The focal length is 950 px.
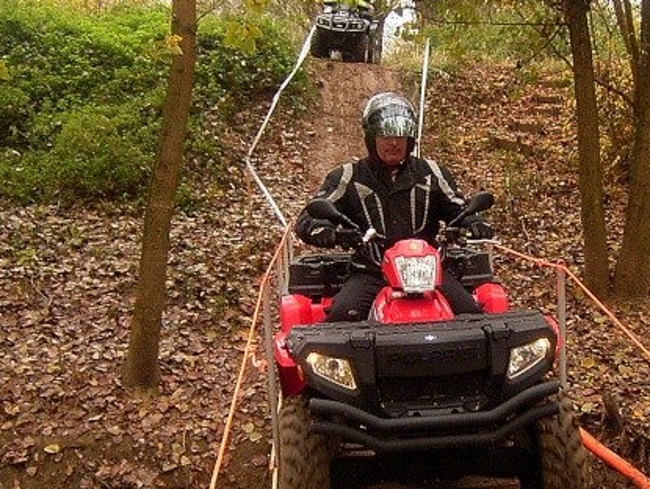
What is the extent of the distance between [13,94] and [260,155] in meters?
2.97

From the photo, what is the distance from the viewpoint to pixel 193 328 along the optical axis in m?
8.61

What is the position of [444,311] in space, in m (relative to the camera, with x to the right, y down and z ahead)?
(0.59, 0.33, 4.64)

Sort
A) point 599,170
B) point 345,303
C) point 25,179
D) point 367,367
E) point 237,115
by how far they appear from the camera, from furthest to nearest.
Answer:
point 237,115, point 25,179, point 599,170, point 345,303, point 367,367

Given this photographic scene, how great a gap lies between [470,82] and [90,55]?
567cm

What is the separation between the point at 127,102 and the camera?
12060 mm

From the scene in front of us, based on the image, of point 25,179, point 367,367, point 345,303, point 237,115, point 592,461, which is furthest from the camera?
point 237,115

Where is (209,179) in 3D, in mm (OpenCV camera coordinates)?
(-1347, -755, 11457)

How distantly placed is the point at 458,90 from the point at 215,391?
8.28 m

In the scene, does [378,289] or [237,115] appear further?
[237,115]

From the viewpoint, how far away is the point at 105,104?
39.7 ft

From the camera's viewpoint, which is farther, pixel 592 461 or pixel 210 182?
pixel 210 182

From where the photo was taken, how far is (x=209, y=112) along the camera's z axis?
1274 centimetres

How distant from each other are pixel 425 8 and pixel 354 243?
4650 mm

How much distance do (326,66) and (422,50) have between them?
166 cm

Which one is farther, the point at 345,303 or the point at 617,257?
the point at 617,257

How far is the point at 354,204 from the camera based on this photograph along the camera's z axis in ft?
17.5

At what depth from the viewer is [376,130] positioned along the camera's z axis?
5246mm

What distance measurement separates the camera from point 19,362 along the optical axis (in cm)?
789

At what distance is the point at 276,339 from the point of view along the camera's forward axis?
199 inches

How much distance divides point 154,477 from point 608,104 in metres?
7.25

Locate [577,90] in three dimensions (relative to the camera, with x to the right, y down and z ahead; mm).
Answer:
(2411, -1477, 8975)

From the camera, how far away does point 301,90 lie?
13.8 m
